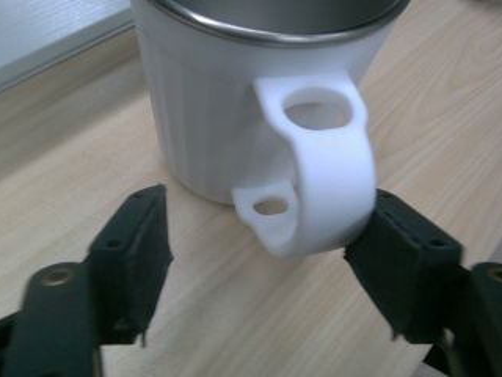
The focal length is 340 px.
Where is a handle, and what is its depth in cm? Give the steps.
Position in the image: (328, 204)
Opposite edges: (295, 77), (309, 253)
Size in the image = √((309 − 295)² + (253 − 77)²) = 177 px
Real size ≈ 4.3 cm
Distance = focal length × real size / size in the image = 340 × 4.3 / 177 = 8.3 cm
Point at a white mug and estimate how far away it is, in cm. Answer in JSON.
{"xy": [254, 63], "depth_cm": 8.8}
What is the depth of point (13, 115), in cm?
18.5
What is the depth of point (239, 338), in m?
0.143
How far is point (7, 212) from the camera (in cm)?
15.9
